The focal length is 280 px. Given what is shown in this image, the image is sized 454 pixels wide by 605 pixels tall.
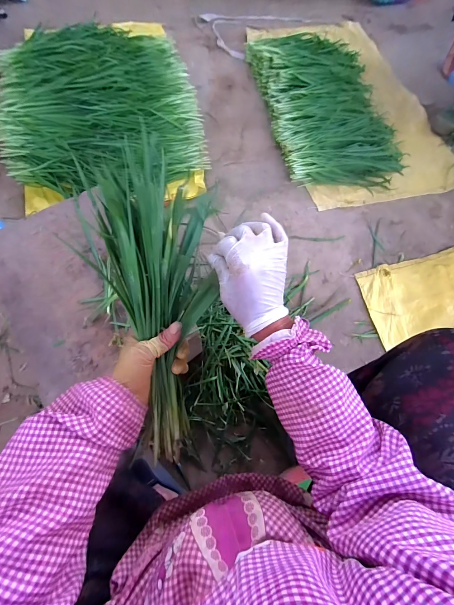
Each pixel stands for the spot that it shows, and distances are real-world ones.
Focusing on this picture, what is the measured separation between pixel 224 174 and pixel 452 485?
0.929 m

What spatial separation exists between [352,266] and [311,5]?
139.3cm

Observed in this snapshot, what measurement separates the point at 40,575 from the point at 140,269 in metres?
0.290

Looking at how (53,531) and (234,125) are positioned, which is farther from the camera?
(234,125)

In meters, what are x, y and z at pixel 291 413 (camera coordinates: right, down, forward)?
(0.074, 0.127, 0.319)

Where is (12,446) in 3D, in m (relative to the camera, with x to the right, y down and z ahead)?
(-0.222, 0.150, 0.290)

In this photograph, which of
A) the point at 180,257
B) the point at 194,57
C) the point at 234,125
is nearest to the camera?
the point at 180,257

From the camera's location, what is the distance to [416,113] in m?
1.037

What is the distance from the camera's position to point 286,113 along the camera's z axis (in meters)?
0.962

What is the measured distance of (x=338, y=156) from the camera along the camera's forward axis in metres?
0.909

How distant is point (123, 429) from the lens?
30.8 cm

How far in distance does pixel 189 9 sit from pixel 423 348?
5.508 feet

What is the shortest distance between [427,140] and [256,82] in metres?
0.668

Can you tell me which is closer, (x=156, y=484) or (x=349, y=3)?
(x=156, y=484)

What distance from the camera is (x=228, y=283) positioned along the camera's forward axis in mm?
312

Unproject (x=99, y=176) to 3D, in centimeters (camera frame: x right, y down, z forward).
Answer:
(-38.7, -38.4, 84.9)

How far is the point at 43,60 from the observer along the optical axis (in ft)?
3.072

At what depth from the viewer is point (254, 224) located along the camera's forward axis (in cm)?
32.4

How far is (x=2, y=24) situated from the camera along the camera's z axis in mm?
1283

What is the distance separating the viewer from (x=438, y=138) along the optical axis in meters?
1.007

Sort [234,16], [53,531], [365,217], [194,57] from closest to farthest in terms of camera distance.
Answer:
[53,531]
[365,217]
[194,57]
[234,16]

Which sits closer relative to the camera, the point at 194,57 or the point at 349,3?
the point at 194,57

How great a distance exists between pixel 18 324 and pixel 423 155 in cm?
128.8
